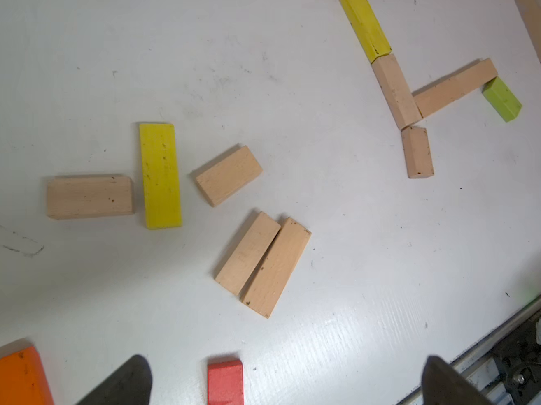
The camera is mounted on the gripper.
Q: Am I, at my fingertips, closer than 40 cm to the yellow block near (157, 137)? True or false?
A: true
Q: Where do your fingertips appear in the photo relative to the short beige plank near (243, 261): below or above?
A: below
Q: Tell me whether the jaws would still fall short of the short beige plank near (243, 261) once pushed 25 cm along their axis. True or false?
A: false
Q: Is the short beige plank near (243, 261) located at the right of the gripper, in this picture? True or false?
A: false
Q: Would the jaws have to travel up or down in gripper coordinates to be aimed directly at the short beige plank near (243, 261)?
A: down
